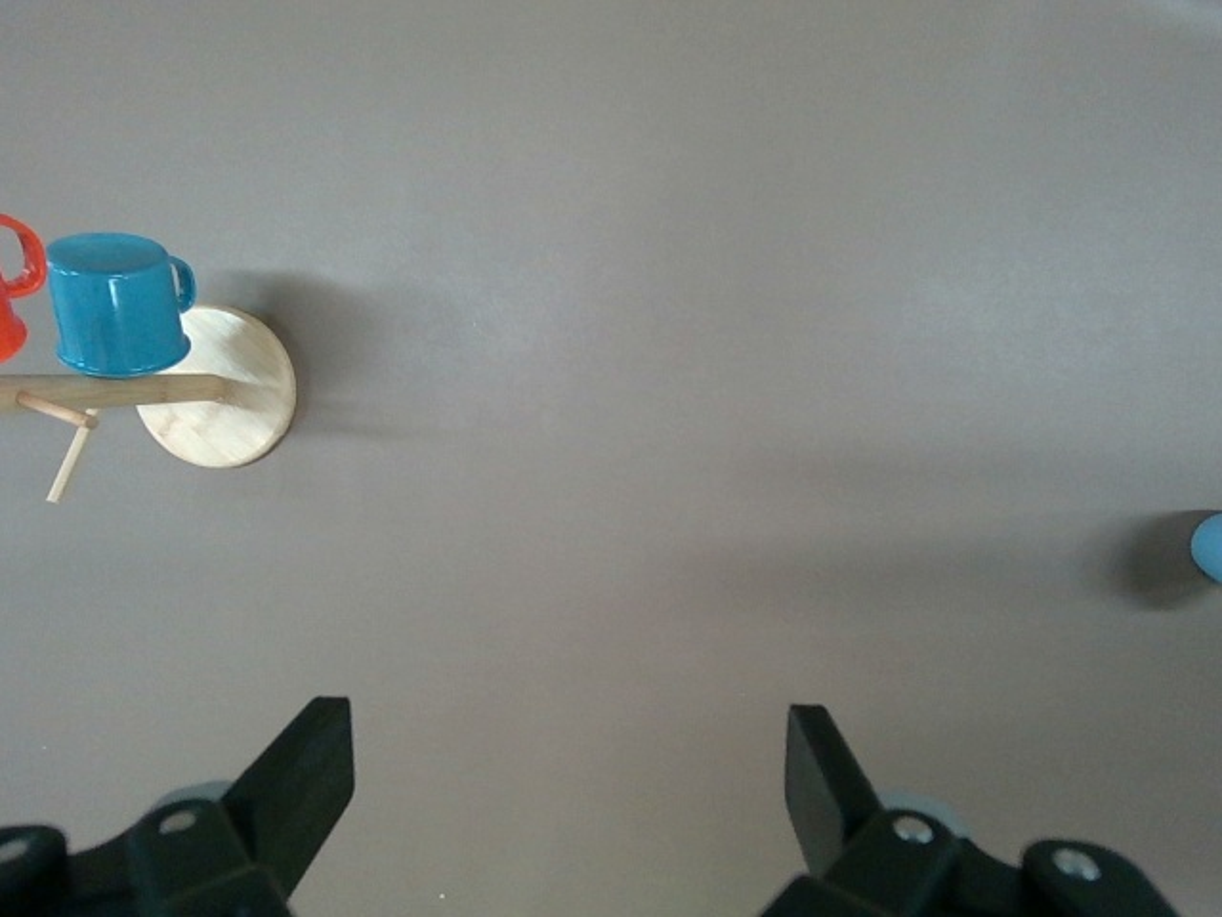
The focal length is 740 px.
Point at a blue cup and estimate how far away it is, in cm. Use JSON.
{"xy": [121, 291], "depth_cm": 44.0}
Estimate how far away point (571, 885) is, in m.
0.65
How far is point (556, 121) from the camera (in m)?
0.57
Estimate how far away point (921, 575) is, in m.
0.61
